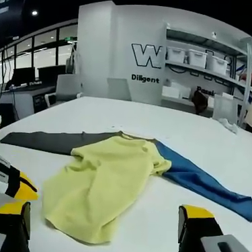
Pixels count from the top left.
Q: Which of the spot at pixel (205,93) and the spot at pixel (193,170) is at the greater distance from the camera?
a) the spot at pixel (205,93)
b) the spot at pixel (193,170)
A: a) the spot at pixel (205,93)
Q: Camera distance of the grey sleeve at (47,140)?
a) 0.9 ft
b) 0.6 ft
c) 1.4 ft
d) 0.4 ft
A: c) 1.4 ft
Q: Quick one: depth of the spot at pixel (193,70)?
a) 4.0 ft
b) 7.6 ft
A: b) 7.6 ft
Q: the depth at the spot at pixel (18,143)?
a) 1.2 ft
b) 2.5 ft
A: a) 1.2 ft
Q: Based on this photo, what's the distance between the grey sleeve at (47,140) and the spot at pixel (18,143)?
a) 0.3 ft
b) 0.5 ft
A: a) 0.3 ft
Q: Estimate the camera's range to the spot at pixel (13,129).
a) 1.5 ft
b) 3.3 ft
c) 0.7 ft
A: a) 1.5 ft
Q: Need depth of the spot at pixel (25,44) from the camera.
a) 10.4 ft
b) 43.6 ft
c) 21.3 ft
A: a) 10.4 ft
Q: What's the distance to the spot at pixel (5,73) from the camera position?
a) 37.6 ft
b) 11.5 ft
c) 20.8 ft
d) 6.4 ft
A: b) 11.5 ft
